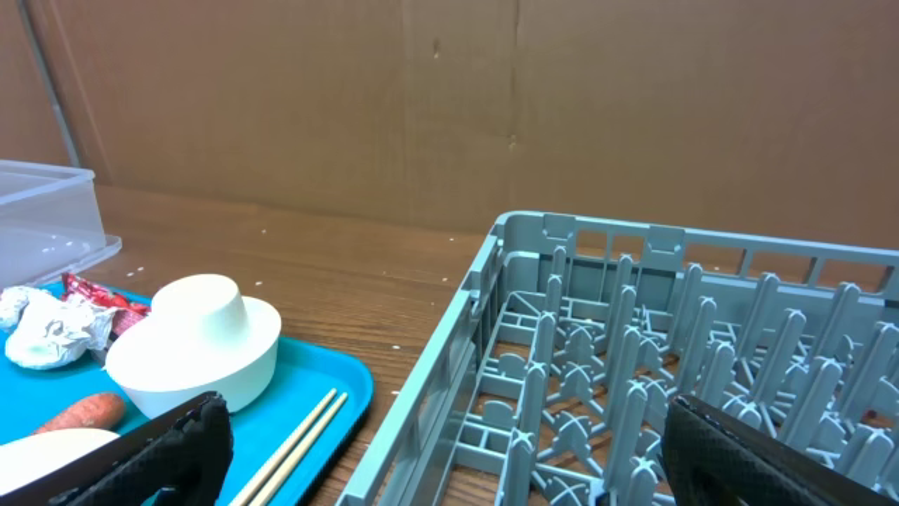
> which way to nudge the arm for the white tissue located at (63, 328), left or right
left
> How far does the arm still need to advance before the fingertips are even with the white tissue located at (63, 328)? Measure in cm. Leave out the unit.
23.6
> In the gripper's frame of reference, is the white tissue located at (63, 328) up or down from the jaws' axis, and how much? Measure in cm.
down: 14.0
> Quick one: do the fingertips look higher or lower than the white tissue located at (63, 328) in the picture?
lower
